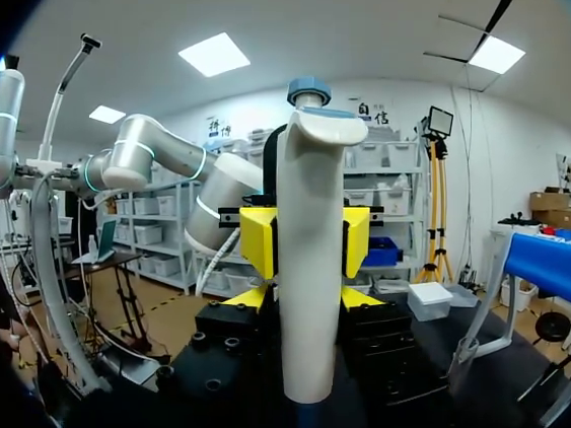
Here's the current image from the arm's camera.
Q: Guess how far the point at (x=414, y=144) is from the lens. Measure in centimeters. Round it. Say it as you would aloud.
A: One hundred fifty-four centimetres
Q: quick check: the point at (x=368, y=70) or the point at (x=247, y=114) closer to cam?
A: The point at (x=368, y=70)
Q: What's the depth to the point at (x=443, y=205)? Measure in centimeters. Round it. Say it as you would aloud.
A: One hundred sixty-one centimetres
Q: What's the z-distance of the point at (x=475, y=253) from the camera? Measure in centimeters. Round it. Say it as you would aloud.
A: One hundred eighty-one centimetres
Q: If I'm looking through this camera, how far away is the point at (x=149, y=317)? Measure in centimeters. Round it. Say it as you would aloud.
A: One hundred sixty-five centimetres
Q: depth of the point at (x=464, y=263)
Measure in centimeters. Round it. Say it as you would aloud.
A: One hundred eighty-six centimetres
